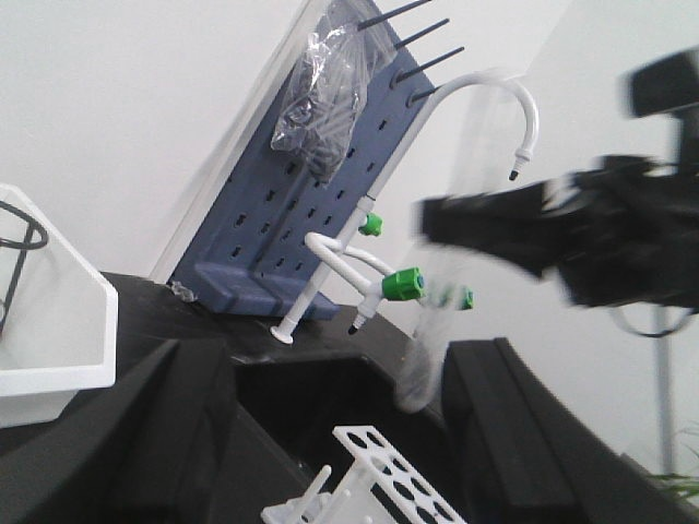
[request] Estimate depth: the white rack seen at [388, 480]. Report lengths in m. No need to be exact. Number only.
[reply] 0.46
[request] If I'm looking through this camera, how far away is pixel [215, 174]? Report lengths in m. No need to be exact. Number only.
[reply] 0.79
[request] Tell me the distance between the camera and pixel [523, 377]. Report lengths in m. No need to be exact. Number only.
[reply] 0.10
